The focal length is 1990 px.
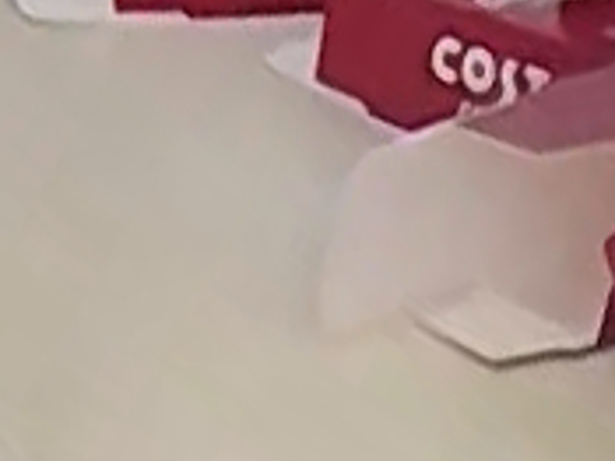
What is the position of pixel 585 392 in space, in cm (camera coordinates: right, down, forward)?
(6.6, 3.8, 47.5)

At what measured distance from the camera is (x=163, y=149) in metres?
0.582

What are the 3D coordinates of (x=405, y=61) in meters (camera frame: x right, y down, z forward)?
(0.030, -0.051, 0.598)

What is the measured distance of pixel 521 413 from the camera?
1.518ft

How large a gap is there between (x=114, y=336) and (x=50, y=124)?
13.7 cm

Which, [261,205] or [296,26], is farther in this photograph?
[296,26]

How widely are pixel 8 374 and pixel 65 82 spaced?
18.1 centimetres

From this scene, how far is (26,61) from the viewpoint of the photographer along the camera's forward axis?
0.646 meters

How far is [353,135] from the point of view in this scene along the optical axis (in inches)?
23.31

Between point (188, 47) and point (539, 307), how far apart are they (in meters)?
0.210

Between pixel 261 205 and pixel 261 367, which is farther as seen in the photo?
pixel 261 205

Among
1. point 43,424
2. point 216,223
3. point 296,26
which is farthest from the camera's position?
point 296,26

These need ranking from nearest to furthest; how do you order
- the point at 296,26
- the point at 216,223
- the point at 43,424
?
the point at 43,424
the point at 216,223
the point at 296,26

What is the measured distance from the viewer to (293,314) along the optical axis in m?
0.475

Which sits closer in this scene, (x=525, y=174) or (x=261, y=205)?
(x=525, y=174)

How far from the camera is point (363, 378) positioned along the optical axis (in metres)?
0.459

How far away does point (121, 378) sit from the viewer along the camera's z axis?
0.460 meters

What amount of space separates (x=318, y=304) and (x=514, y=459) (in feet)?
0.204

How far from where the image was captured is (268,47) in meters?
0.644

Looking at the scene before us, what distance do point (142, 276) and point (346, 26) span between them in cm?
14.3

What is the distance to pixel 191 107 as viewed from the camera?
2.019ft

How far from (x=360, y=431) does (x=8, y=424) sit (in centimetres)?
7.7

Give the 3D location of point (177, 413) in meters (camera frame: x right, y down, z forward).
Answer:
(-0.029, 0.040, 0.443)
